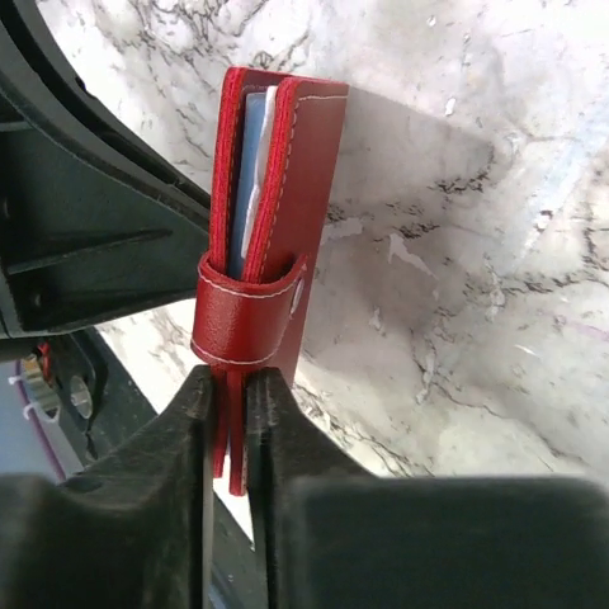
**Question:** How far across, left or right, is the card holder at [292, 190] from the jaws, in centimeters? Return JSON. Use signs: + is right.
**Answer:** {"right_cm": 1.4}

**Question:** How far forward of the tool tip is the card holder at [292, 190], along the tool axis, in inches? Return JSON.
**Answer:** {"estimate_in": 0.6}

